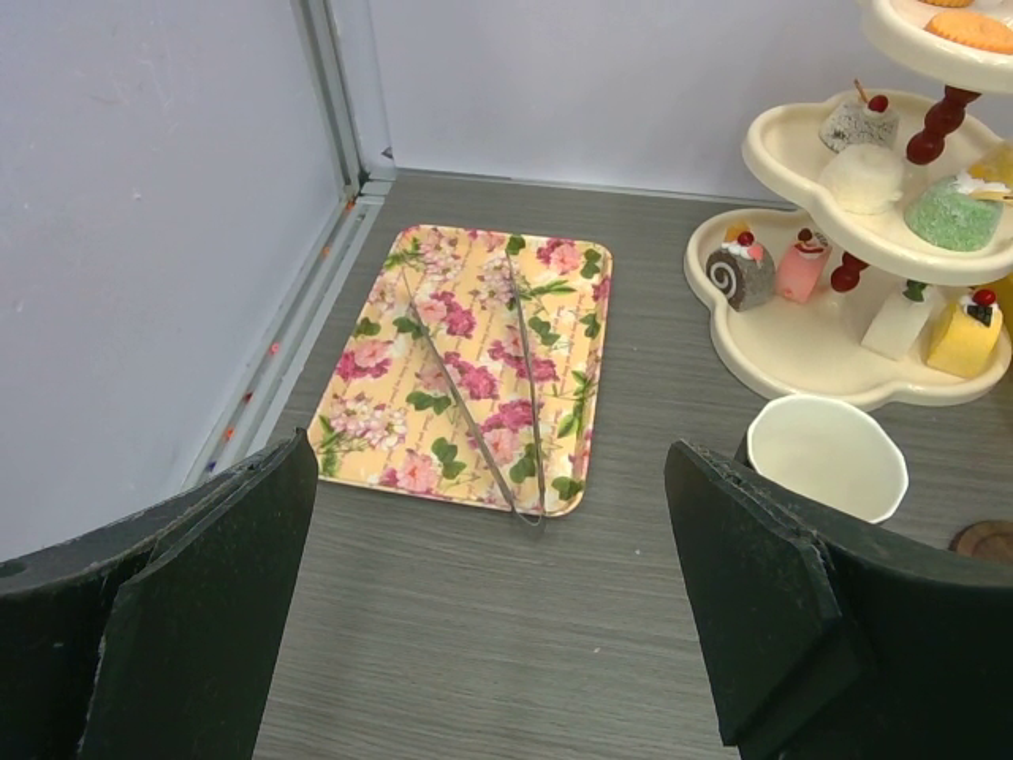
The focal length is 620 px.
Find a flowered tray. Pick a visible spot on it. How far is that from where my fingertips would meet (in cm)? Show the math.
Where the fingertips would meet: at (494, 459), depth ≈ 14.9 cm
Flowered tray: at (388, 431), depth ≈ 48.3 cm
Ahead = object depth − fingertip depth = 48.3 − 14.9 = 33.4 cm
Right of the fingertips ≈ -9.0 cm
Down from the fingertips ≈ 1.9 cm
Straight-line distance = √(ahead² + right² + down²) = √(33.4² + (-9.0)² + 1.9²) = 34.6 cm
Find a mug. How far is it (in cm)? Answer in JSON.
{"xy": [814, 444], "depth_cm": 36.8}
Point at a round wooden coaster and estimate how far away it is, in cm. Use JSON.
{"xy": [986, 539], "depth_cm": 42.1}
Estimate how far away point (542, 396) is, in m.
0.502
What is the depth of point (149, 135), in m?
0.433
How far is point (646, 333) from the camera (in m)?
0.551
